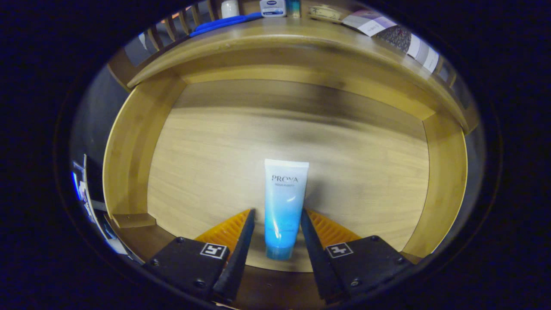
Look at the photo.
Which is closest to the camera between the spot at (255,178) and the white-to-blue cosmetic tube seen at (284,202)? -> The white-to-blue cosmetic tube seen at (284,202), by the look of it.
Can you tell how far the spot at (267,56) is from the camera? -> 13.3 centimeters from the camera.
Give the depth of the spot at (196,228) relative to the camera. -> 13.9 centimeters, roughly.
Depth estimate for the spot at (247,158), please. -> Looks like 16.2 centimeters.
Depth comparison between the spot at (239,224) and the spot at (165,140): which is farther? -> Looks like the spot at (165,140).
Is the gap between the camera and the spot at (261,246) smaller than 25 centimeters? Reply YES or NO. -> YES
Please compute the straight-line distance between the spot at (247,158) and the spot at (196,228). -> It comes to 13.5 centimeters.
